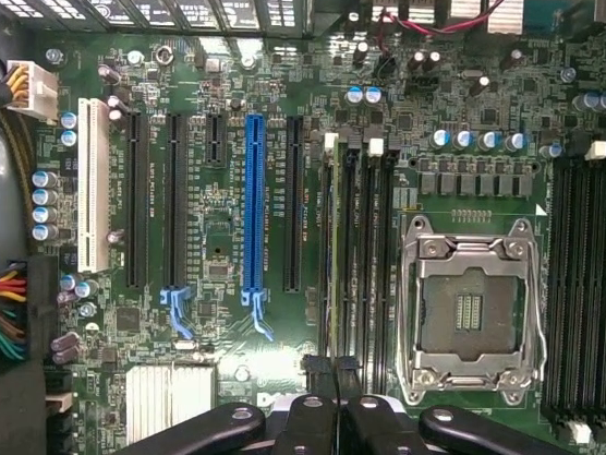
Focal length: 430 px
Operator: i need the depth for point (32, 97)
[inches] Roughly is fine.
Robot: 8 inches
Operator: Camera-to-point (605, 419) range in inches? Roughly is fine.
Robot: 9 inches
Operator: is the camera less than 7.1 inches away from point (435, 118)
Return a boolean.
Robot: false
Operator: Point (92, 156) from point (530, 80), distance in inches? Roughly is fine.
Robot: 9 inches
